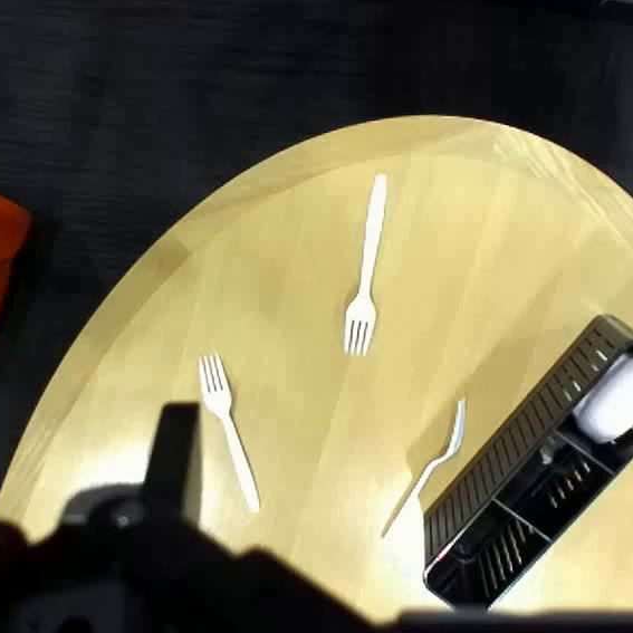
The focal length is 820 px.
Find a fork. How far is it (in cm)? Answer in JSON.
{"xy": [230, 429], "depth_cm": 76.9}
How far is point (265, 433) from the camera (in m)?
0.769
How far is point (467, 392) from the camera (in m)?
0.736
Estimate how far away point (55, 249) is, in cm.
127.6
